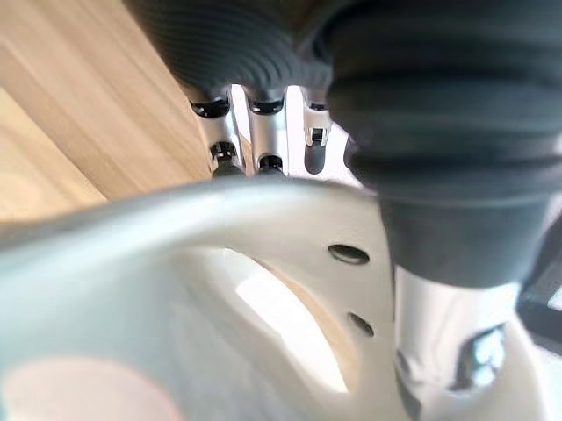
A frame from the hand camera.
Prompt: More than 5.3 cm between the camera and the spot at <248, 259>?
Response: Yes.

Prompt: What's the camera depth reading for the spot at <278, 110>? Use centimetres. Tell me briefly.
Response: Looks like 9.2 cm.

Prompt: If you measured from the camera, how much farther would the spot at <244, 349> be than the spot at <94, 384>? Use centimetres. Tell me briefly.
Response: Close to 3.3 cm.

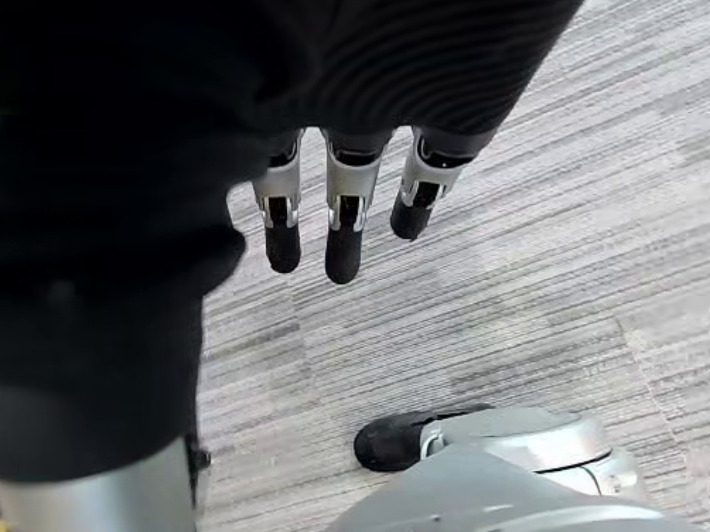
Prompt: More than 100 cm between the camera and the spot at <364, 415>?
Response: No.

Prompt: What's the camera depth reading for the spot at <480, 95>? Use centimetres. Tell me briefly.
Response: Looks like 8.4 cm.

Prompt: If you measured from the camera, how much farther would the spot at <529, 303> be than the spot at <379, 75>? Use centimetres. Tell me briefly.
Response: Close to 47.1 cm.

